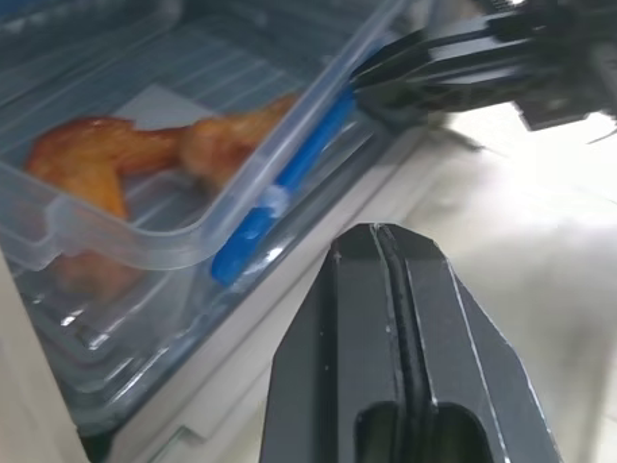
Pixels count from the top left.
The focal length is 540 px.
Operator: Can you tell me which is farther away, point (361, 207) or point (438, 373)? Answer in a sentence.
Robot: Point (361, 207) lies farther out.
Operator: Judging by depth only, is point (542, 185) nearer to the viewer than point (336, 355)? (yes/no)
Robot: no
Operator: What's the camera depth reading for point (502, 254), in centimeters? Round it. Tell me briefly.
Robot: Looks like 25 cm.
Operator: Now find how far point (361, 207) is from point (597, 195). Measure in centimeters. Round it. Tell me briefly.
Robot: Straight line: 15 cm.
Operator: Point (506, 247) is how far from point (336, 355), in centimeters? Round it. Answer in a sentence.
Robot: They're about 22 cm apart.
